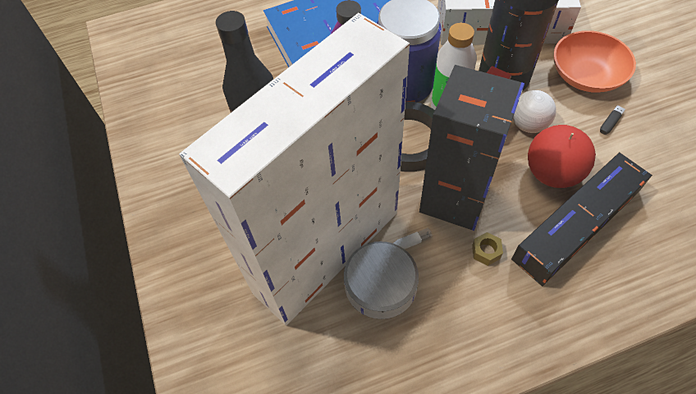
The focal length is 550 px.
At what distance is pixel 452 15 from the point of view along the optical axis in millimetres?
795

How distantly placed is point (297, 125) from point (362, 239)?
269 millimetres

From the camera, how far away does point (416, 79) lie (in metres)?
0.740

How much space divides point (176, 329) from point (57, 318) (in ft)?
0.406

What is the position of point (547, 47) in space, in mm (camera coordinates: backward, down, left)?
(-835, -228, -304)

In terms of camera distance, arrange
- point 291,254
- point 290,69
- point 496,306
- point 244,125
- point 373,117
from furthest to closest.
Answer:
point 496,306 → point 291,254 → point 373,117 → point 290,69 → point 244,125

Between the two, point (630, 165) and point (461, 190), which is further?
point (630, 165)

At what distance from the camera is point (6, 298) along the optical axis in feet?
1.650

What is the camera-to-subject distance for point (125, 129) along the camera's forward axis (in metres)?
0.787

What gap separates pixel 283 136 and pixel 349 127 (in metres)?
0.072

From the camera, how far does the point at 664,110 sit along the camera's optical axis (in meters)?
0.764

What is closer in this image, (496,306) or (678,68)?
(496,306)

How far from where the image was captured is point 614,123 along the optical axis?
0.745m

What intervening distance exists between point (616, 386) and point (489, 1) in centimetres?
88.5

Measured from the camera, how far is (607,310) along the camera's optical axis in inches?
24.51

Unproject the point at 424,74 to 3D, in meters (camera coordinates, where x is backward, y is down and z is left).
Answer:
(-0.739, -0.165, -0.103)

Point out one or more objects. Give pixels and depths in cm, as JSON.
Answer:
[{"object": "plug", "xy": [414, 238], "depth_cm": 66.5}, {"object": "nut", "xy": [491, 242], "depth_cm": 66.2}, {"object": "box", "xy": [466, 144], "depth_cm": 54.7}]

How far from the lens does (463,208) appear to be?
2.127ft
